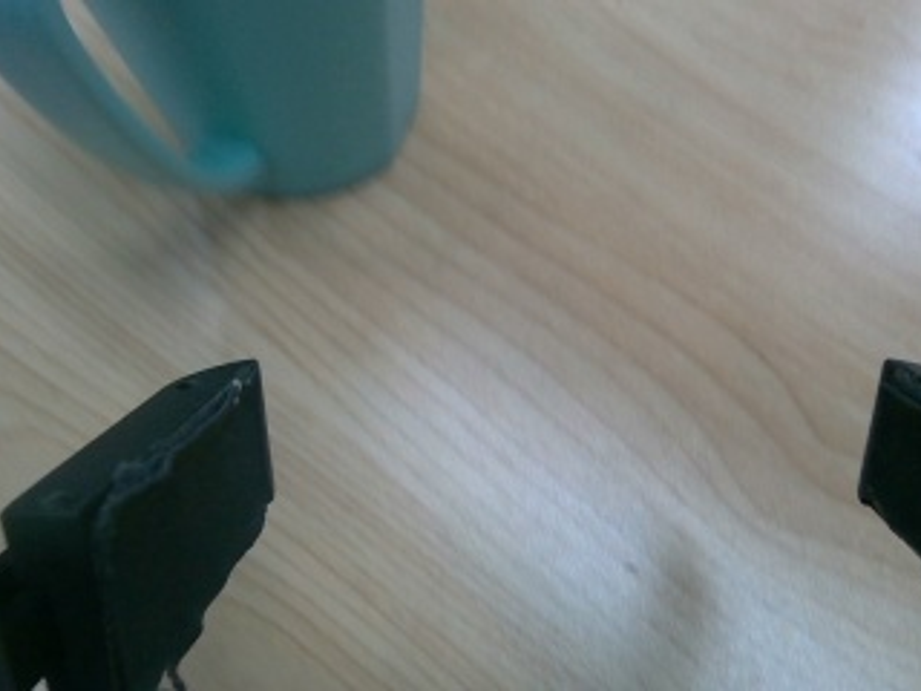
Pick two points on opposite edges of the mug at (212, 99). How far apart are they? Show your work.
True span: about 9.5 cm
Edges: (24, 99), (415, 99)
Span in the image = 415 - 24 = 391 px
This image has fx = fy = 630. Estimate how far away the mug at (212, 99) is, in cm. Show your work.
Distance from the camera = focal length * true span / span in the image = 630 * 9.5 / 391 = 15.3 cm
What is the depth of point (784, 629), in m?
0.13
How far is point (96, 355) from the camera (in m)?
0.15
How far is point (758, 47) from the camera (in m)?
0.22
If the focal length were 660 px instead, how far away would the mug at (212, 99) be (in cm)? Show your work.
Distance from the camera = focal length * true span / span in the image = 660 * 9.5 / 391 = 16.0 cm
